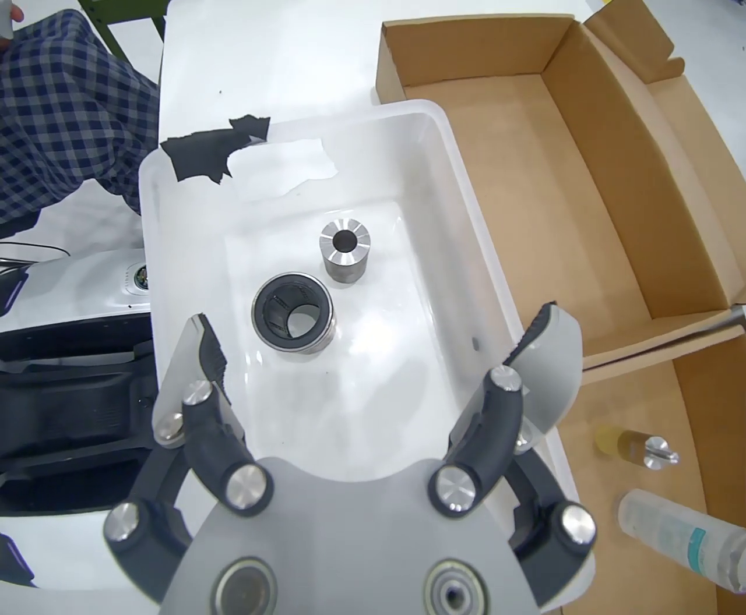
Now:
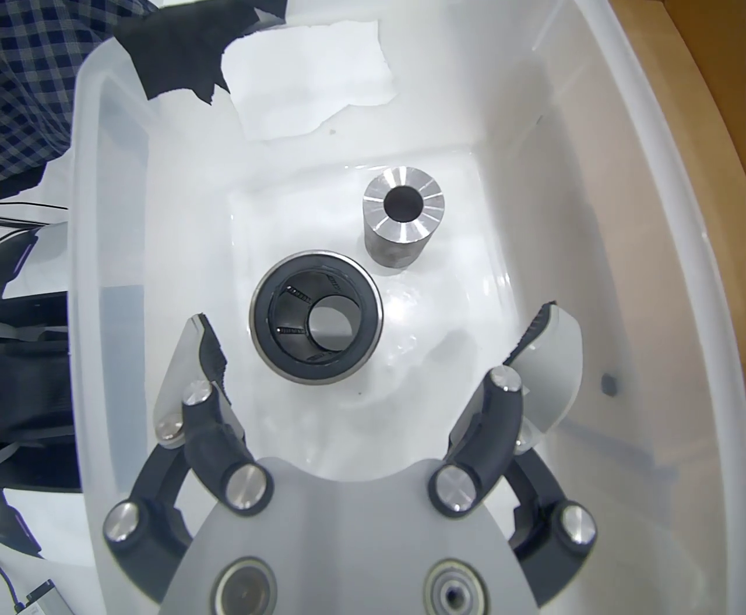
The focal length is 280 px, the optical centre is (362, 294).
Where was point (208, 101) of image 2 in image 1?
[218, 182]
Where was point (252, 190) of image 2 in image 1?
[241, 233]
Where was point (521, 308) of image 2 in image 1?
[435, 310]
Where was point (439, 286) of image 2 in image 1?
[378, 294]
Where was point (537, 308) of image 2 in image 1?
[442, 304]
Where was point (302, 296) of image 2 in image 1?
[283, 304]
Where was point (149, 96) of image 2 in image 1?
[179, 179]
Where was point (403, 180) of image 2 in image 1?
[345, 226]
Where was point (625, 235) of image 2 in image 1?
[466, 253]
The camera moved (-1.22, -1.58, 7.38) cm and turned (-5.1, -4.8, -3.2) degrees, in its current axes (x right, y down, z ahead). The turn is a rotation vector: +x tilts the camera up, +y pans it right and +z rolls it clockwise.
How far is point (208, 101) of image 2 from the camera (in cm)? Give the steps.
In image 1: (218, 182)
Lens distortion: too large to triangulate
Estimated depth ≈ 12.0 cm
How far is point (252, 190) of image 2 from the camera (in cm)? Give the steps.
In image 1: (241, 233)
Lens distortion: small
Corrected for the turn = (241, 233) rotated by (5.1, 4.8, 3.2) degrees = (270, 203)
Disparity in x = 270 − 252 = 18 px
Pixels from centre = 270 − 362 = -92 px
Depth = (focal length × move right − pixels from centre × move ahead) ÷ disparity = (280 × (-1.22) − (-92) × 7.38) ÷ 18 = (-341.6 − (-678.96)) ÷ 18 = 337.36 ÷ 18 = 18.7 cm
